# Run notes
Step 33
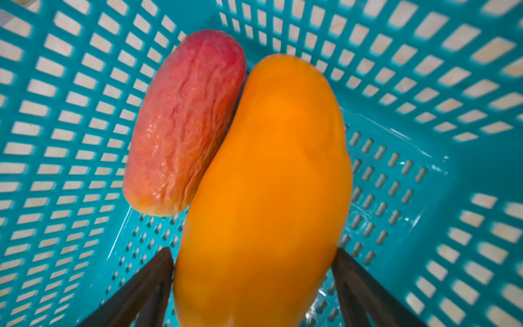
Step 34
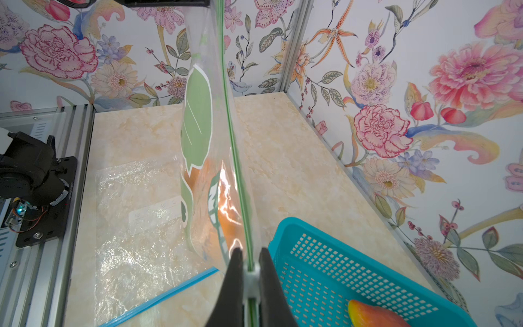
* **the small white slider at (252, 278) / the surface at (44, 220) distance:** 0.535 m
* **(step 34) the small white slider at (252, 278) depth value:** 0.081 m
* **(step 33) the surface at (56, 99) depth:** 0.098 m
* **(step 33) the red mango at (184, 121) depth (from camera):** 0.103 m
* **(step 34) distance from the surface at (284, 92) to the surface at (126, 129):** 0.638 m
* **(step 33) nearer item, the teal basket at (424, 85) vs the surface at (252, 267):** the surface at (252, 267)
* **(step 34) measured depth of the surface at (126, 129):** 0.569 m
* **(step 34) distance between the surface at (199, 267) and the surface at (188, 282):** 0.030 m
